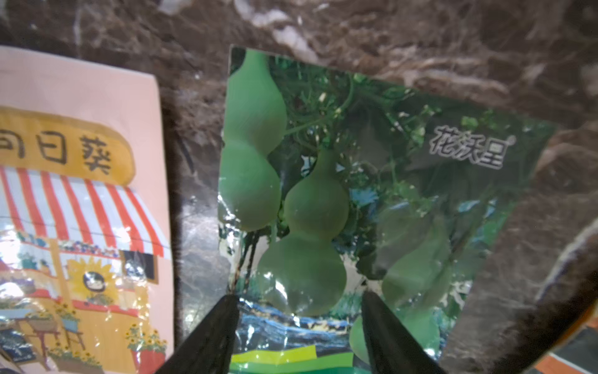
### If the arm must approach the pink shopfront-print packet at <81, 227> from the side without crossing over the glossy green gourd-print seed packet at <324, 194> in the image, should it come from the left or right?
left

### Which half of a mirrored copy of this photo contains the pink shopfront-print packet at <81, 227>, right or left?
right

